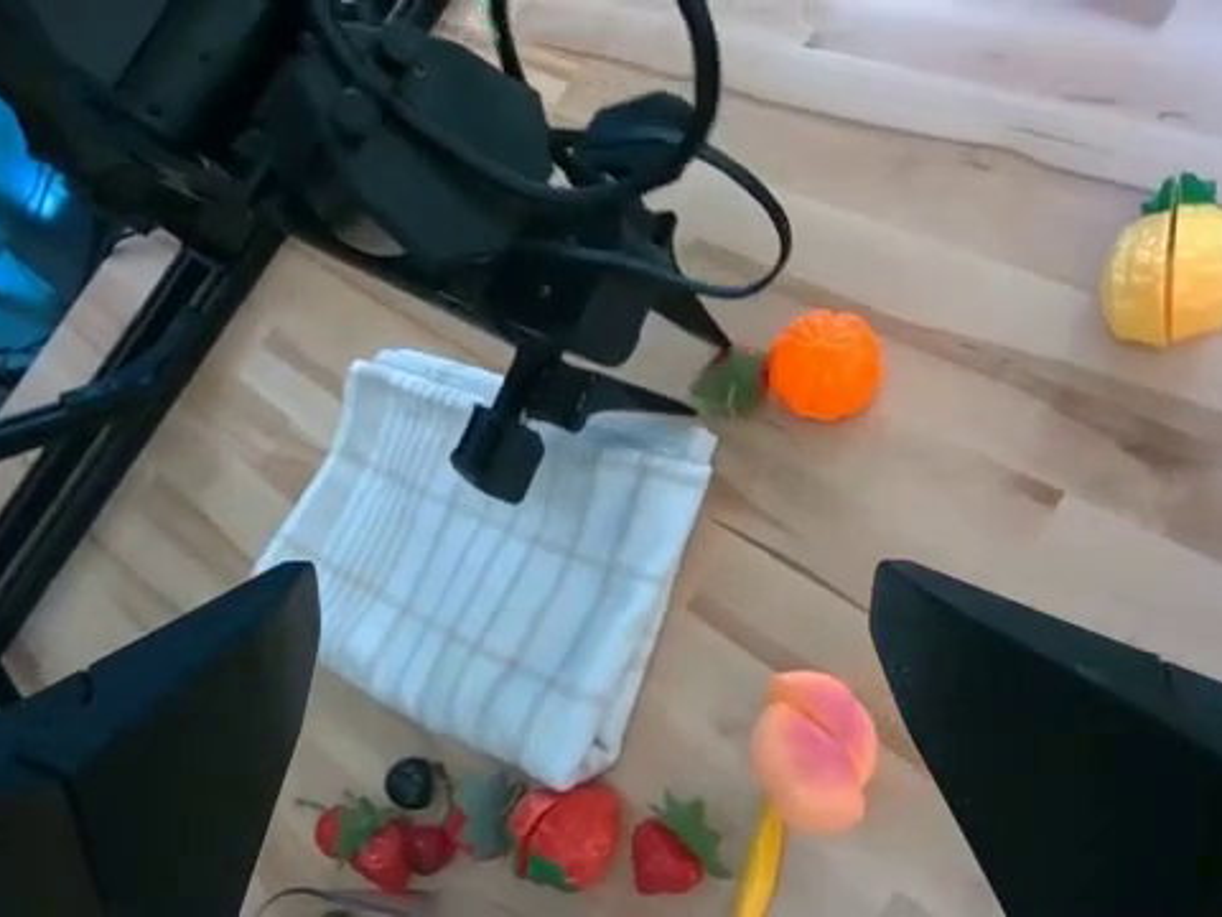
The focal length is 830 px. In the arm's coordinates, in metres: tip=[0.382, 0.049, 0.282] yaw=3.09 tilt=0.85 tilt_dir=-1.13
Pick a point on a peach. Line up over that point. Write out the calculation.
Peach: pixel (813, 729)
Spot straight below the gripper: (886, 717)
Error right in the picture ≈ -0.024 m
Error up in the picture ≈ -0.005 m
Picture right, in the arm's axes = (cos(yaw), sin(yaw)) = (cos(3.09), sin(3.09)) = (-0.999, 0.052)
Picture up, in the arm's axes = (-sin(yaw), cos(yaw)) = (-0.052, -0.999)
Move = error right × picture right + error up × picture up = -0.024 × (-0.999, 0.052) + (-0.005) × (-0.052, -0.999) = (0.024, 0.004) m
New position = tip + move = (0.382, 0.049) + (0.024, 0.004) = (0.406, 0.053) m
Length of the move = √(0.024² + 0.004²) = 0.024 m
Lined up already (within 0.02 m)? 0.024 ≥ 0.02, so no
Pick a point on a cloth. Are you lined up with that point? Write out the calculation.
Cloth: pixel (490, 599)
Spot straight below the gripper: (886, 717)
Error right in the picture ≈ -0.176 m
Error up in the picture ≈ 0.059 m
Picture right, in the arm's axes = (cos(yaw), sin(yaw)) = (cos(3.09), sin(3.09)) = (-0.999, 0.052)
Picture up, in the arm's axes = (-sin(yaw), cos(yaw)) = (-0.052, -0.999)
Move = error right × picture right + error up × picture up = -0.176 × (-0.999, 0.052) + 0.059 × (-0.052, -0.999) = (0.173, -0.068) m
New position = tip + move = (0.382, 0.049) + (0.173, -0.068) = (0.555, -0.019) m
Length of the move = √(0.173² + (-0.068)²) = 0.186 m
Lined up (within 0.02 m)? 0.186 ≥ 0.02, so no
